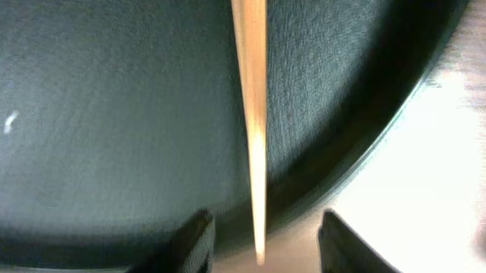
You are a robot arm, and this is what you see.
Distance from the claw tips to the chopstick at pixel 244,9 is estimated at 75mm.
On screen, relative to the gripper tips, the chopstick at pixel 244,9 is higher.
